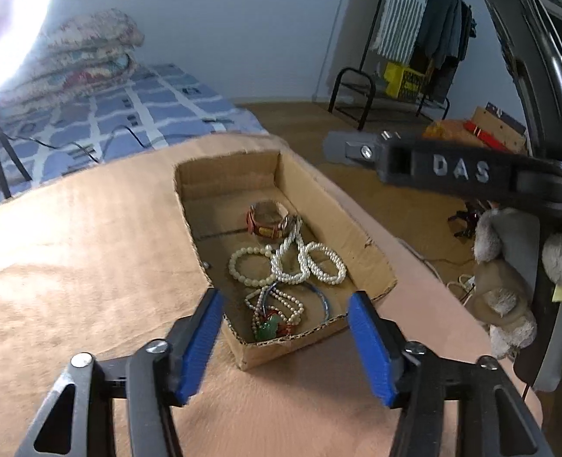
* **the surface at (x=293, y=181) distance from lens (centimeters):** 38.2
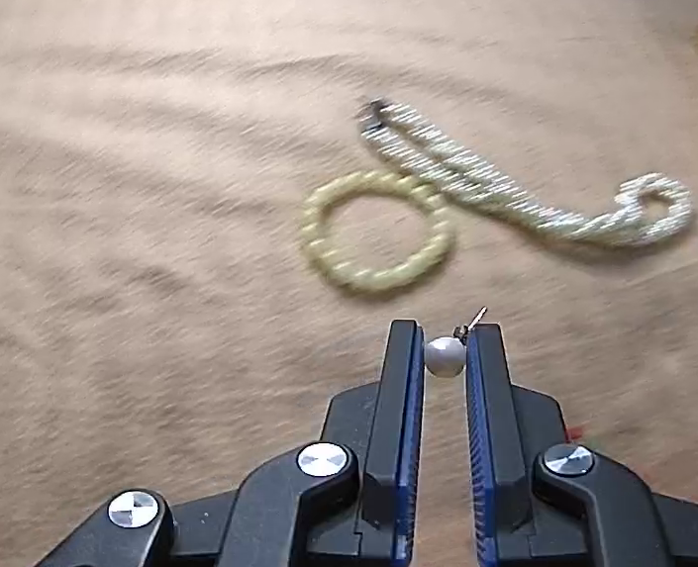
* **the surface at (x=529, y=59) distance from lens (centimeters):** 31.9
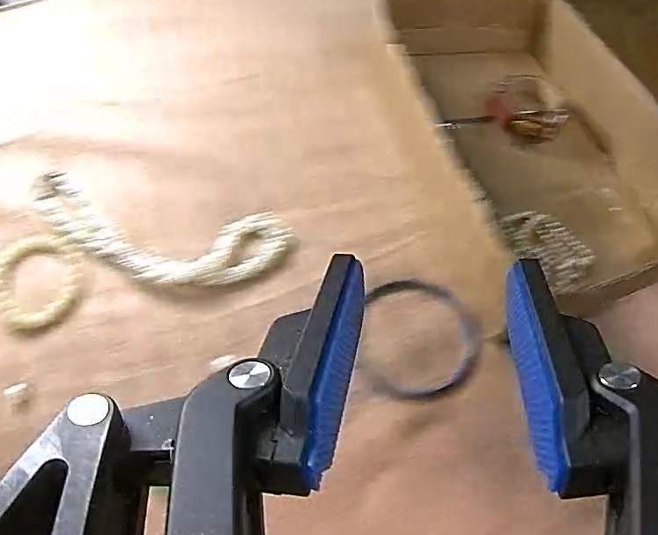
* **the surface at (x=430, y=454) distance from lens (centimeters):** 26.5
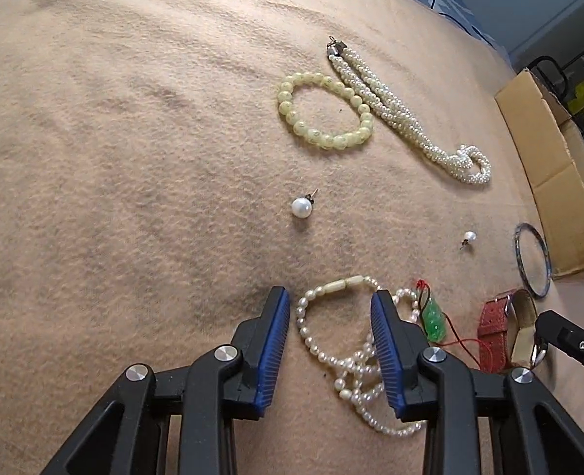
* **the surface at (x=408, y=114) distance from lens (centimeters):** 17.3
